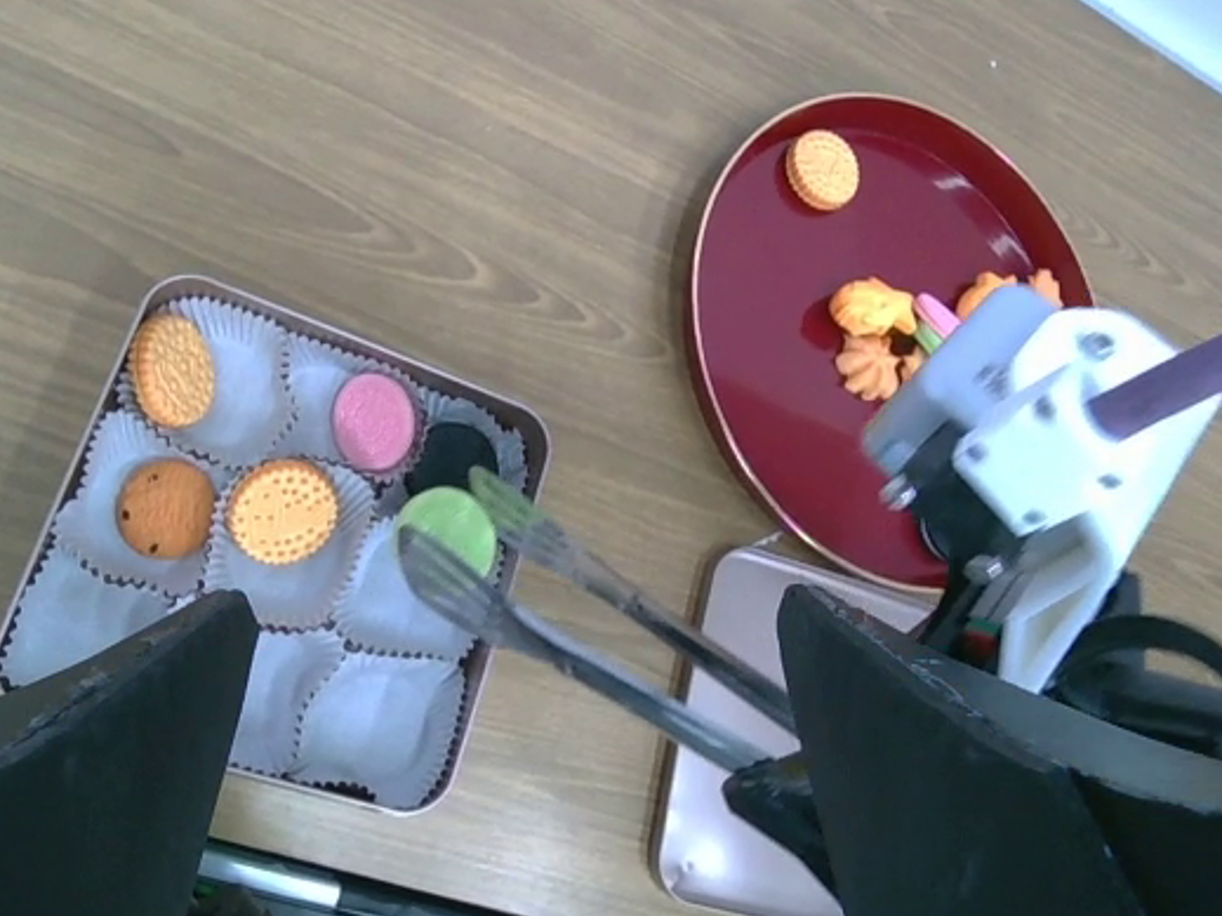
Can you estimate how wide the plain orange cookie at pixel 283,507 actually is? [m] Around 0.046 m
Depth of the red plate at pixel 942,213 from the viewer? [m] Around 0.576 m
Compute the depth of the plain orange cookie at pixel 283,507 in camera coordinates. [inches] Around 15.2 in
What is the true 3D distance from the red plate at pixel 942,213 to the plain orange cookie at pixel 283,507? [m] Around 0.450 m
